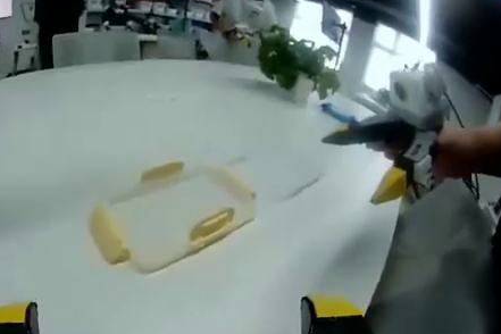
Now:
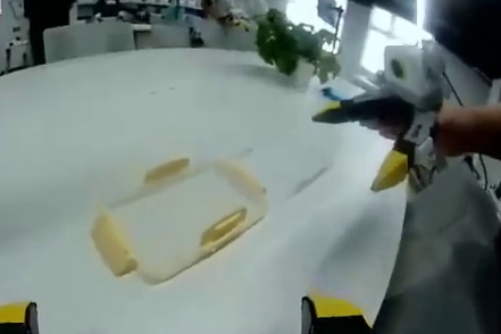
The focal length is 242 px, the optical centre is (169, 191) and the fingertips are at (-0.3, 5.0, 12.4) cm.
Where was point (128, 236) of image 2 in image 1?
[124, 229]
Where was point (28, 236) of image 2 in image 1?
[29, 227]
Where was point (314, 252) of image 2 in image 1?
[303, 254]
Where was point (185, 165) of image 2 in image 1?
[180, 168]
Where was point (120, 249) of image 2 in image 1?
[115, 240]
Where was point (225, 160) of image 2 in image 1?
[219, 166]
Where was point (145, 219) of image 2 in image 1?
[140, 215]
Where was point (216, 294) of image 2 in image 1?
[203, 286]
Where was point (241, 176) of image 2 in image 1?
[233, 181]
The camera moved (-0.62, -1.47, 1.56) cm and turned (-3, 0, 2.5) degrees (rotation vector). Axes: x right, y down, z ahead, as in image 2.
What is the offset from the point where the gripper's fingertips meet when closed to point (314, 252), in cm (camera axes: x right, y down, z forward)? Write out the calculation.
Same point in image 1: (303, 254)
Lens distortion: too large to triangulate
Estimated depth ≈ 23.2 cm
Right of the camera ≈ 16.4 cm
Down from the camera ≈ 7.0 cm
Offset = (right, down, depth) - fingertips = (16.4, 7.0, 23.2) - (-0.3, 5.0, 12.4) = (16.7, 2.0, 10.8) cm
Would closing now pinch that exact spot? no
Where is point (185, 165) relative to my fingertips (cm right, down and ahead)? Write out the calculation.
Same point in image 1: (180, 168)
Lens distortion: small
Without the rotation = (180, 168) rotated by (3, 0, -2.5) degrees = (179, 155)
Parallax in y = 155 - 165 = -10 px
Pixels from centre = 155 - 191 = -36 px
Depth = (focal length · move down - pixels from centre · move ahead) / parallax = (242 · (-1.47) - (-36) · 1.56) / (-10) = (-355.74 - (-56.16)) / (-10) = -299.58 / (-10) = 30.0 cm
Right of the camera = (x - centre x) · depth / focal length = (185 - 169) · 30.0 / 242 = 2.0 cm
Down from the camera = (y - centre y) · depth / focal length = (165 - 191) · 30.0 / 242 = -3.2 cm
Offset = (right, down, depth) - fingertips = (2.0, -3.2, 30.0) - (-0.3, 5.0, 12.4) = (2.3, -8.2, 17.6) cm
Would closing now pinch that exact spot? no
